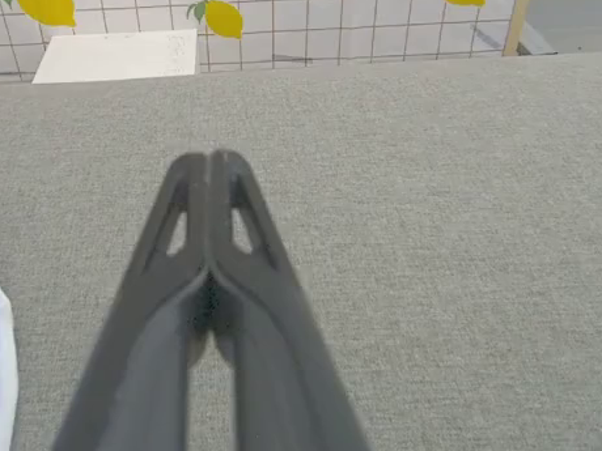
In camera coordinates, the point at <55, 22> has a depth of 841mm.
For the point at <384, 387> versus the point at <425, 187>, the deeper object is the point at <425, 187>.
The distance between the lens and the point at <250, 29> is 890mm.
In the comparison between the point at <429, 224> and the point at <442, 22>, the closer to the camera is the point at <429, 224>.
The distance from the camera to the point at <530, 160> is 338mm.
From the point at <429, 224> to the point at <530, 160> it is 74mm.
